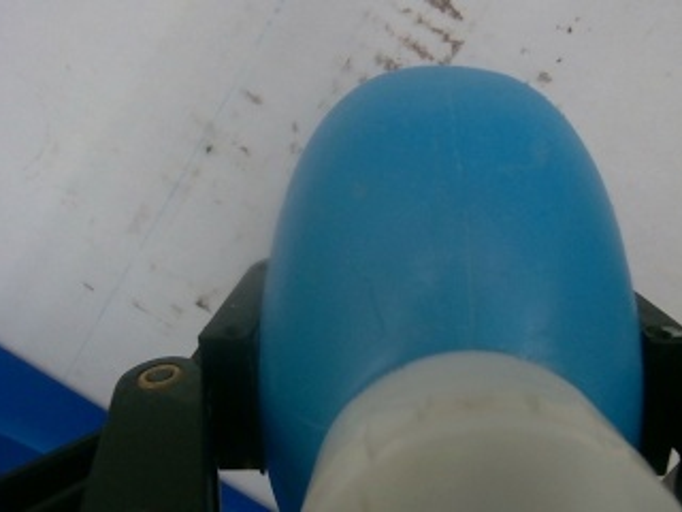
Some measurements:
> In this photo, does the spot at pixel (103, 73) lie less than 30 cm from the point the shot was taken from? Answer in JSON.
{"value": true}
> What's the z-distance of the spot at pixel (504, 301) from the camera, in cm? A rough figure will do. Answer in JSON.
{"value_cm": 7}
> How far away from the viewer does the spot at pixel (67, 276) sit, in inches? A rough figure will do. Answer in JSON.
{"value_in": 10}
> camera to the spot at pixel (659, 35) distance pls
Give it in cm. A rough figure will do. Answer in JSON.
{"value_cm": 20}
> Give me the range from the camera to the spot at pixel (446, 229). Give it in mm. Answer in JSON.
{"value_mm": 73}
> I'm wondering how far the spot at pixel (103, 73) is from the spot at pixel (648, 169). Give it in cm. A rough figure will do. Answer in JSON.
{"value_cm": 26}
